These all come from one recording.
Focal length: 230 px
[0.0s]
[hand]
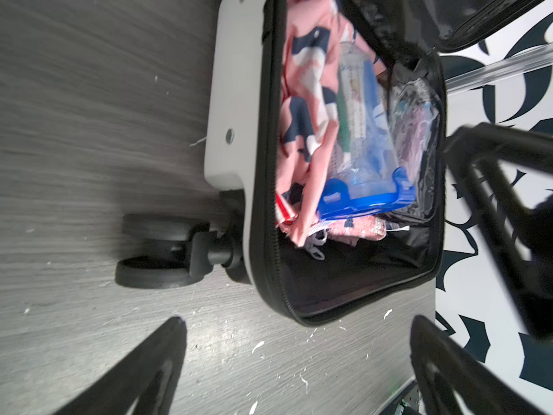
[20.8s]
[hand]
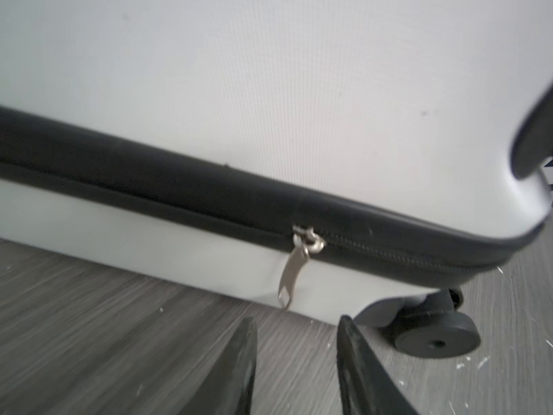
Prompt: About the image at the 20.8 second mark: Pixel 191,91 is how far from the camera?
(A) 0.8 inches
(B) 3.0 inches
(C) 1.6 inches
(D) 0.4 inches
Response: B

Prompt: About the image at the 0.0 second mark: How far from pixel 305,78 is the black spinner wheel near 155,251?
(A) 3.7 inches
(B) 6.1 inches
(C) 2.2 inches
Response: B

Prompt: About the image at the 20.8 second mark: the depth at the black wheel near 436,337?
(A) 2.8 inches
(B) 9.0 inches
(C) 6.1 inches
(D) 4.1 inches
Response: C

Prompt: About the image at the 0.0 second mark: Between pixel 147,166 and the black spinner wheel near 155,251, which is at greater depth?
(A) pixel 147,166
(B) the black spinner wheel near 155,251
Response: A

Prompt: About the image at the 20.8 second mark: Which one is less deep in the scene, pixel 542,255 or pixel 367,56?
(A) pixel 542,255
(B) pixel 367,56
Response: B

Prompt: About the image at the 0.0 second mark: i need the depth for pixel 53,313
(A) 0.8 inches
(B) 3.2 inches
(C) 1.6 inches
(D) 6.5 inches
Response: D

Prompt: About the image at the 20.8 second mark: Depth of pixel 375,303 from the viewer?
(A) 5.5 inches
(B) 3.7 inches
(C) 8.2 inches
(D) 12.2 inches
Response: A

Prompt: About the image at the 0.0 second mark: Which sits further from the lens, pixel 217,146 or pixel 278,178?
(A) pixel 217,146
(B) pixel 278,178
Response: A

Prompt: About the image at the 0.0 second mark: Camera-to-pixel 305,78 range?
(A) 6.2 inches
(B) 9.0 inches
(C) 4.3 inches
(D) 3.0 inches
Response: A

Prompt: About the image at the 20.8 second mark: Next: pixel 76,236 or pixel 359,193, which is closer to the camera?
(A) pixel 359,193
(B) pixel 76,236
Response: A

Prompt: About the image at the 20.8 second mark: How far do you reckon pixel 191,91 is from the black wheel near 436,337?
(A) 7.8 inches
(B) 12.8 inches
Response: A

